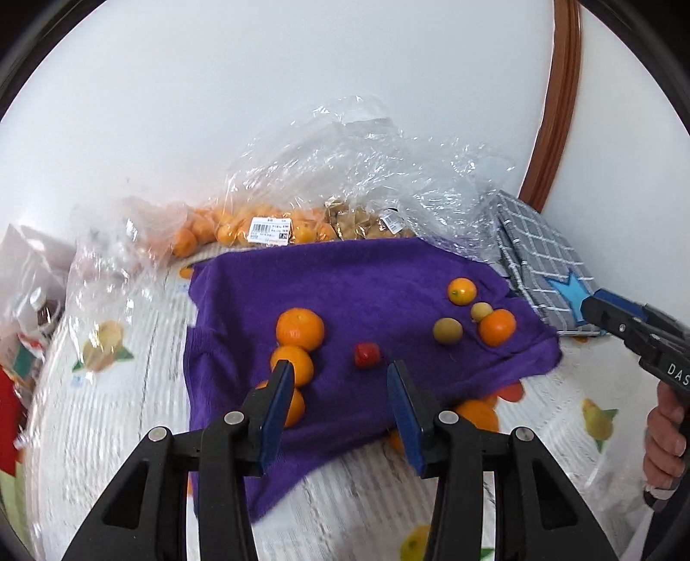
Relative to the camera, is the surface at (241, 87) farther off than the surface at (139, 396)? yep
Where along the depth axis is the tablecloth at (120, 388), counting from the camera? 16.6 cm
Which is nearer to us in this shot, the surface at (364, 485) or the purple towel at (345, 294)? the surface at (364, 485)
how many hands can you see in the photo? just one
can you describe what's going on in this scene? a gripper with blue-tipped black fingers is reaching over a table with a purple cloth spread on it. orange, tan and red fruits are scattered around, with clear plastic bags of more produce behind them. on the right, a hand is holding another black device.
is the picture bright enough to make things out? yes, it's brightly lit and the main objects are easy to see.
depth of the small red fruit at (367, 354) 20.8 cm
